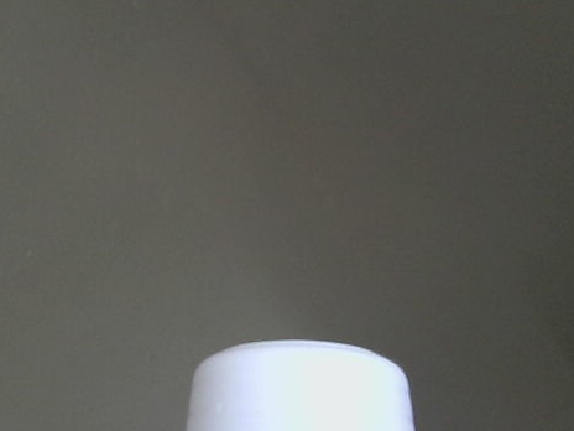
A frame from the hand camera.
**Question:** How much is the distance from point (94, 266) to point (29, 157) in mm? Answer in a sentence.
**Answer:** They're about 60 millimeters apart.

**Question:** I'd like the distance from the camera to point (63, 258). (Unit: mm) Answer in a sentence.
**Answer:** That's 282 millimeters.

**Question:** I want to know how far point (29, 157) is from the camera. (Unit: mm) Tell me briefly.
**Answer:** Roughly 267 millimeters.

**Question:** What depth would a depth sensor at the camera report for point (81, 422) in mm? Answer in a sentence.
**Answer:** It's 317 millimeters away.

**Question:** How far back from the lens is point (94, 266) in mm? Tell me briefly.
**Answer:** Around 280 millimeters.

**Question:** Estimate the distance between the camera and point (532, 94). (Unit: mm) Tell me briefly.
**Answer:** 217 millimeters from the camera.

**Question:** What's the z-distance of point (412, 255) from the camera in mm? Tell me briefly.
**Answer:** 246 millimeters, roughly.

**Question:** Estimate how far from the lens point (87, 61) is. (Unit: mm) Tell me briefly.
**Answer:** 246 millimeters or so.

